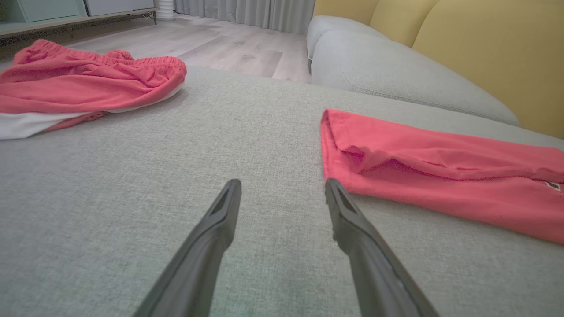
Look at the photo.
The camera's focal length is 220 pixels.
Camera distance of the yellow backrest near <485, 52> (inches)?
31.6 inches
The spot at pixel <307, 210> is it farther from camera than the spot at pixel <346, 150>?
no
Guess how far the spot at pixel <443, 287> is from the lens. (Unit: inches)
5.2 inches
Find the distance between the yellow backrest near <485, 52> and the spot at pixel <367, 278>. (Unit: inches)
46.2 inches
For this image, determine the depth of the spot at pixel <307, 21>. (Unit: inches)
124.0 inches
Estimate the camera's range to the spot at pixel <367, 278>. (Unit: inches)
2.6 inches
